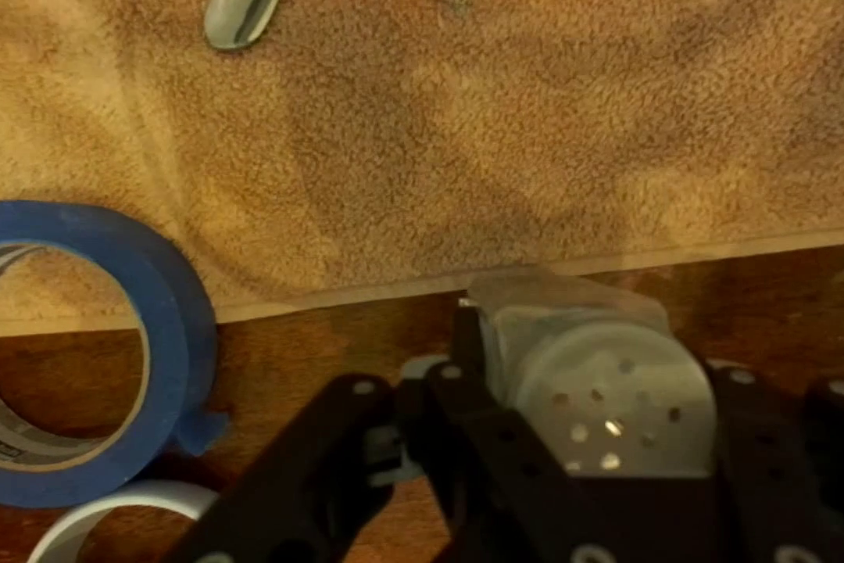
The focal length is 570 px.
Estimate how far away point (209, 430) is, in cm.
21.4
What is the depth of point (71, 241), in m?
0.193
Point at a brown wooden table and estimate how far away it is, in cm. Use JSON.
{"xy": [842, 292], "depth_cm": 22.3}
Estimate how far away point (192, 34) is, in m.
0.216
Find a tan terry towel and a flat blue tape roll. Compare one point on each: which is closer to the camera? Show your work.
Tan terry towel: pixel (411, 157), depth ~ 21.7 cm
Flat blue tape roll: pixel (181, 328), depth ~ 19.6 cm
Depths: 19.6 < 21.7
Answer: flat blue tape roll
